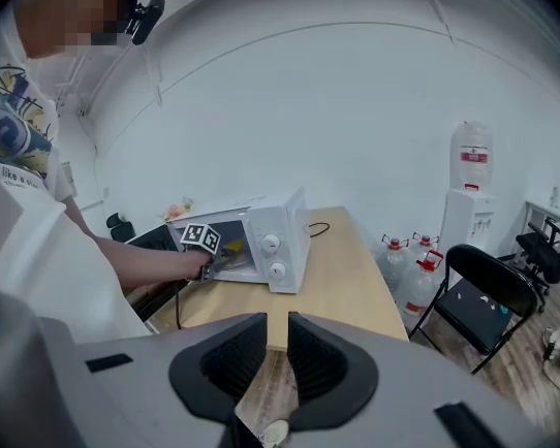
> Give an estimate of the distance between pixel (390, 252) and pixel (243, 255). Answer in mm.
974
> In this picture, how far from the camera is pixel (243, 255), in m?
0.56
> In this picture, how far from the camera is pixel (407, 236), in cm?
102
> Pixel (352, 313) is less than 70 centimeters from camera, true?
yep
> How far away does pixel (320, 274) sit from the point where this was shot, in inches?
18
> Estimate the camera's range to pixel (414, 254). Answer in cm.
82
